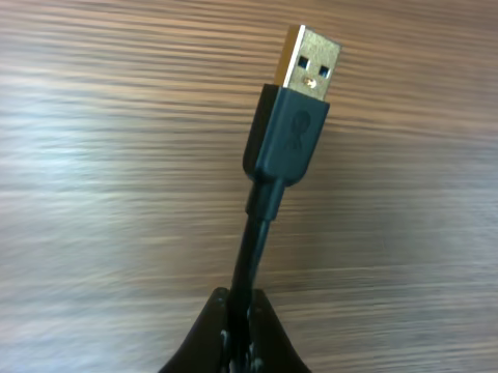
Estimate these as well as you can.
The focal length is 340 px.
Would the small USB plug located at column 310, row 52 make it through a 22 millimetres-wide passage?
yes
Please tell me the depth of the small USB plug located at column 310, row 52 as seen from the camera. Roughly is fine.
72 millimetres, roughly.
